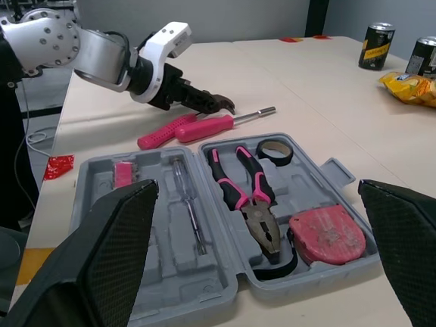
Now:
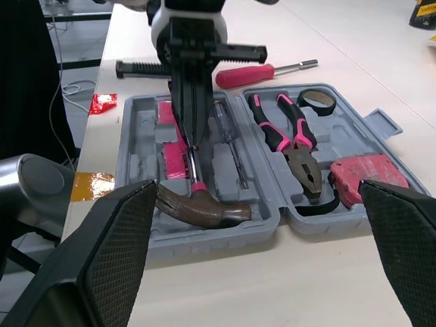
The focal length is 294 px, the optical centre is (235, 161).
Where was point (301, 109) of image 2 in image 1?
[259, 161]
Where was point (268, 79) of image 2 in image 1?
[227, 129]
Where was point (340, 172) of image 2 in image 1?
[297, 228]
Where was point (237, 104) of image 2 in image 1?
[195, 161]
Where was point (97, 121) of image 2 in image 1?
[51, 187]
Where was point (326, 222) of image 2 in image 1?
[285, 285]
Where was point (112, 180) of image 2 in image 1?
hidden
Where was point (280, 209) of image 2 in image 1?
[238, 276]
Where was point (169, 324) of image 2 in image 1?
out of view
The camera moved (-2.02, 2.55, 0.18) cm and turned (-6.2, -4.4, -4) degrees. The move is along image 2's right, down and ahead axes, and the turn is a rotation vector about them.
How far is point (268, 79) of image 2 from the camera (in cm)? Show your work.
Match in image 1: (227, 129)
Lens distortion: small
Corrected for the turn = (227, 129) rotated by (6.2, 4.4, 4) degrees = (253, 97)
Disparity in y = 97 - 79 = 18 px
Pixels from centre = 97 - 161 = -64 px
Depth = (focal length · move down - pixels from centre · move ahead) / disparity = (294 · 2.55 - (-64) · 0.18) / 18 = (749.7 - (-11.52)) / 18 = 761.22 / 18 = 42.3 cm
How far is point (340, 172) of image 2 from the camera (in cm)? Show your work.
Match in image 1: (297, 228)
Lens distortion: small
Corrected for the turn = (297, 228) rotated by (6.2, 4.4, 4) degrees = (316, 201)
Disparity in y = 201 - 172 = 29 px
Pixels from centre = 201 - 161 = 40 px
Depth = (focal length · move down - pixels from centre · move ahead) / disparity = (294 · 2.55 - 40 · 0.18) / 29 = (749.7 - 7.2) / 29 = 742.5 / 29 = 25.6 cm
